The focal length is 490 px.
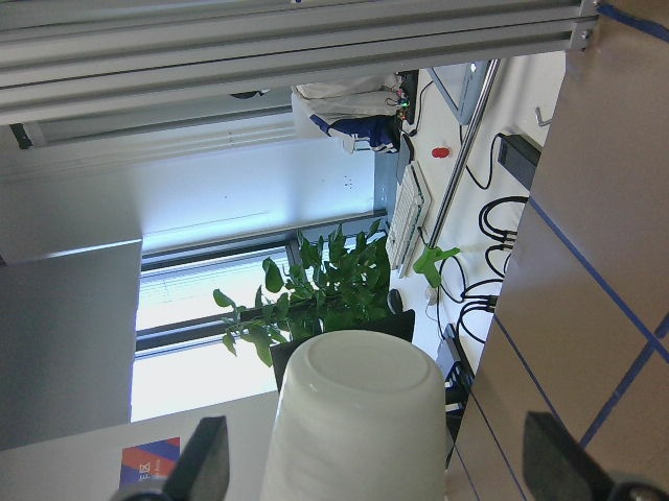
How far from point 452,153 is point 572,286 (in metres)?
0.503

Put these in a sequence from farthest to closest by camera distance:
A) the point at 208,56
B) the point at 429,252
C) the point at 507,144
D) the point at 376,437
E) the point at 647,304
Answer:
1. the point at 429,252
2. the point at 507,144
3. the point at 647,304
4. the point at 208,56
5. the point at 376,437

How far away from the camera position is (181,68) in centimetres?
39.9

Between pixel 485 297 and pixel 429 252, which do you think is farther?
pixel 429 252

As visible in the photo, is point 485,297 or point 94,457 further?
point 94,457

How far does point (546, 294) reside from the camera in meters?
0.643

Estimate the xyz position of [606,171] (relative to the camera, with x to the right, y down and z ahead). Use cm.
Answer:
(27.3, -8.0, 49.1)

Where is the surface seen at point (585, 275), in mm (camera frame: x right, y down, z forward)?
(285, 28, 555)

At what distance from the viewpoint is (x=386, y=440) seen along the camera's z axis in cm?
13.6

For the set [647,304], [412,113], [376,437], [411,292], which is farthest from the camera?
[411,292]

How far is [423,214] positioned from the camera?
4.071 ft

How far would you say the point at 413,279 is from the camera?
57.34 inches

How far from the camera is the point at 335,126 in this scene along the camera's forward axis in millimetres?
1598

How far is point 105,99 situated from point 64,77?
33 mm

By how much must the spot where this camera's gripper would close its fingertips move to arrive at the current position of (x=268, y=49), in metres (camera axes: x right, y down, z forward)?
(-0.069, -0.226, 0.245)

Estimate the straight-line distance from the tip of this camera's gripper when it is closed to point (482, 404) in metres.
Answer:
0.845

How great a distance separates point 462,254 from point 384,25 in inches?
28.56

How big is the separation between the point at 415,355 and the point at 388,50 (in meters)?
0.343

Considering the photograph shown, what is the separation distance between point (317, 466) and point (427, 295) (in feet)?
4.009

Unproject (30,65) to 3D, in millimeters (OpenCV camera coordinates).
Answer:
(-238, -145, 376)

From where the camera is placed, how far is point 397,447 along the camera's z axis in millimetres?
137

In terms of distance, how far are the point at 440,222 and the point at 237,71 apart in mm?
621

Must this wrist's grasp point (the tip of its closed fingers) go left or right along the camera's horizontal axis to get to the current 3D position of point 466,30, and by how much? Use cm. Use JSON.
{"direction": "right", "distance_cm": 10.5}

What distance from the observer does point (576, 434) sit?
63.3cm

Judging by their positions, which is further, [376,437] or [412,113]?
[412,113]

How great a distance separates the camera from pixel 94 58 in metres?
0.383

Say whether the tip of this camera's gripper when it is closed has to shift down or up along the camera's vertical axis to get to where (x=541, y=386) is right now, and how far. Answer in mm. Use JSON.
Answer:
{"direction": "down", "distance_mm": 138}
